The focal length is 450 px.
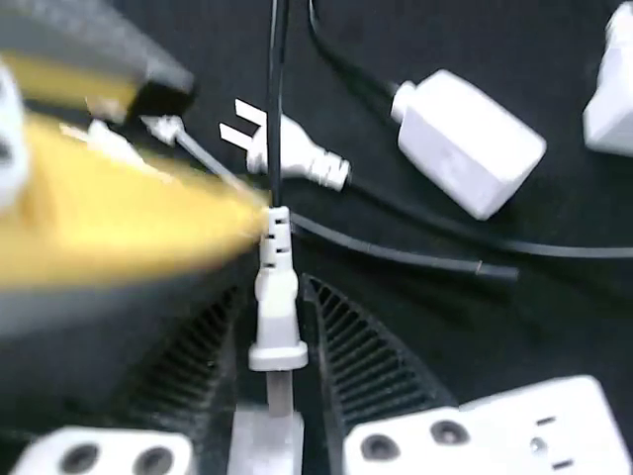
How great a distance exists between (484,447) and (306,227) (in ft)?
0.346

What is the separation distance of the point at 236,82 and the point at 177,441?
159mm

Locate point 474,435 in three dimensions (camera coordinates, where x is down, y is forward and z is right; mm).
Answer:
(35, 76, 28)

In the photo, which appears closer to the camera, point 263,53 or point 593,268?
point 593,268

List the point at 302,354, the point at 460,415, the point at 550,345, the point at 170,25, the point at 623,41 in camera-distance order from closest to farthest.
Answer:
the point at 460,415 < the point at 302,354 < the point at 550,345 < the point at 623,41 < the point at 170,25

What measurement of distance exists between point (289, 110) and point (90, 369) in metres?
0.124

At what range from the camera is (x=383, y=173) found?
0.591 ft

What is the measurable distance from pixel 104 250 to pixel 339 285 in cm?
11.1

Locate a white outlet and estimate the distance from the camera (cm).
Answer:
(524,428), 12.9 cm

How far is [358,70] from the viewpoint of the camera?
7.80 inches

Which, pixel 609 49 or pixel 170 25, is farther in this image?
pixel 170 25

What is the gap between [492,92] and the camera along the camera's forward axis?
195mm

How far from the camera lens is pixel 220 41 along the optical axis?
205 mm

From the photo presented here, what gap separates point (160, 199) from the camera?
75 mm

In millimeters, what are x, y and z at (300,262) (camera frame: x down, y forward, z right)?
(12, 167, -4)

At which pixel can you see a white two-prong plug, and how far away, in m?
[278, 312], 0.112 m

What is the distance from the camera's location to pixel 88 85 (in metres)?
0.099

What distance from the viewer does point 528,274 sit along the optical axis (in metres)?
0.165

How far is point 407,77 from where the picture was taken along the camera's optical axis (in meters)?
0.198
